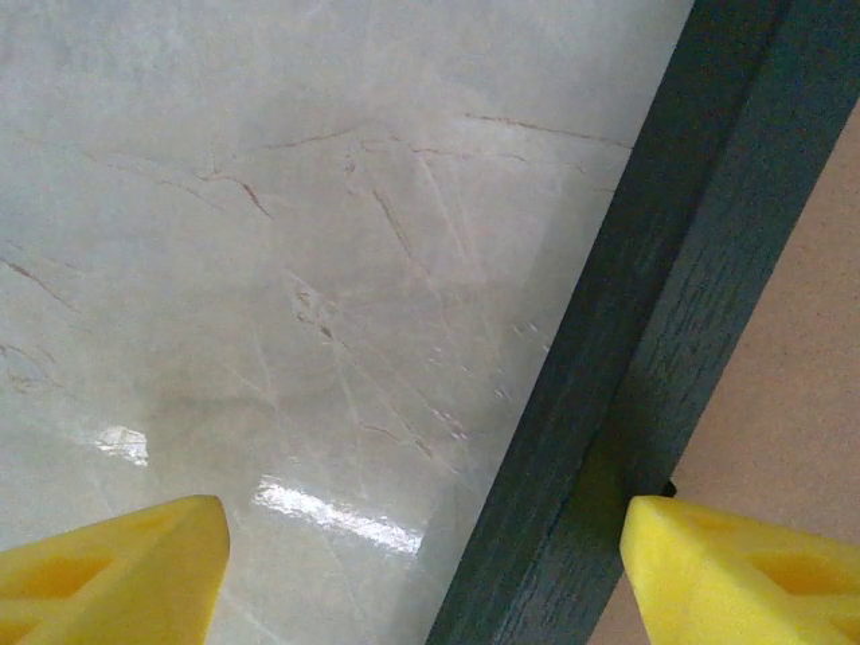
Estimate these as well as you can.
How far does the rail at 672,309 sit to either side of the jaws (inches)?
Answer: Estimate: 1.5in to the right.
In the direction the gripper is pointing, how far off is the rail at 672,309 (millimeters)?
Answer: Estimated 7mm.
